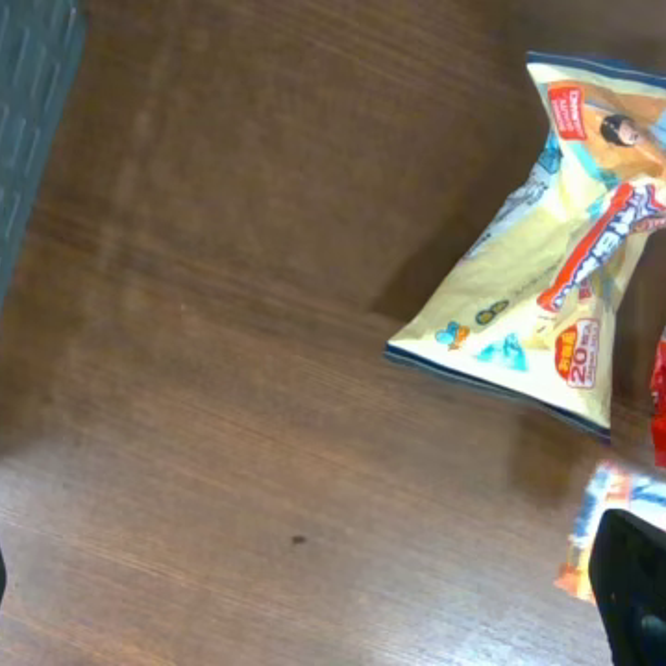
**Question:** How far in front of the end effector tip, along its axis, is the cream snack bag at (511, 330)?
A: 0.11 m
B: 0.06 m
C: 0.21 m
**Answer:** C

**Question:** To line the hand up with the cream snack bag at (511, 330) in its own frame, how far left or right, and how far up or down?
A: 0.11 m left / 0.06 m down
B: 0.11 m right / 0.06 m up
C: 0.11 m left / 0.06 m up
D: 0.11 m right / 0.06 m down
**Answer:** D

